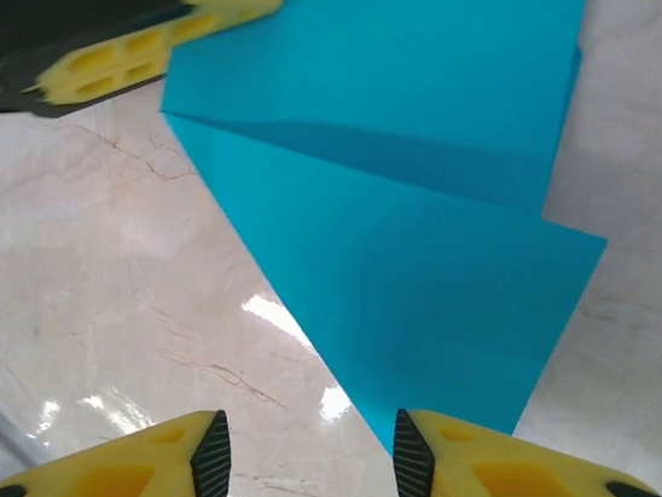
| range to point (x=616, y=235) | 12.1 cm |
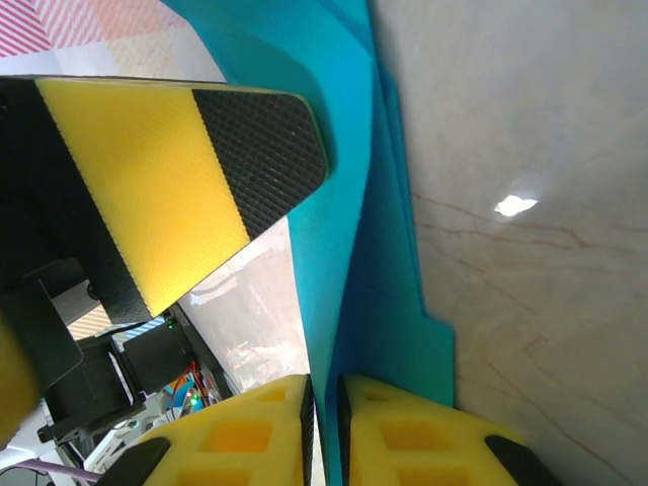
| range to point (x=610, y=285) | 4.1 cm |
